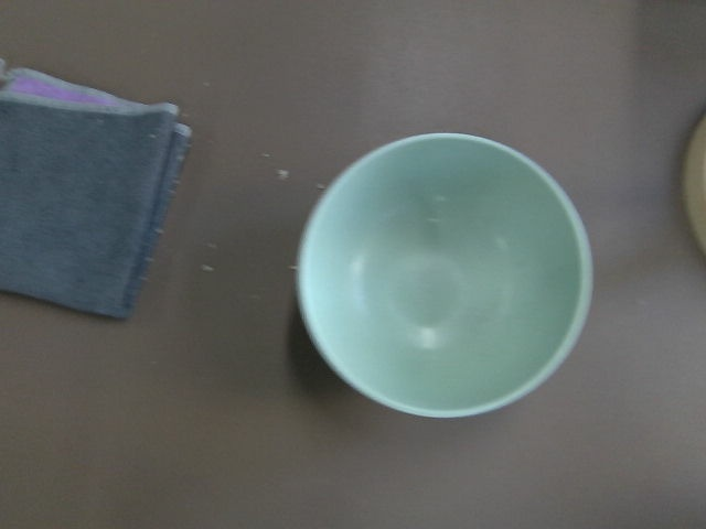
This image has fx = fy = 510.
The surface at [384, 185] lies at roughly 0.267 m from the camera.
Along the camera's viewing axis, the surface at [214, 198] is 0.298 m out.
The distance from the surface at [493, 94] to the surface at [142, 407] is 0.273 m.
The surface at [552, 365] has a depth from the camera of 0.228 m.
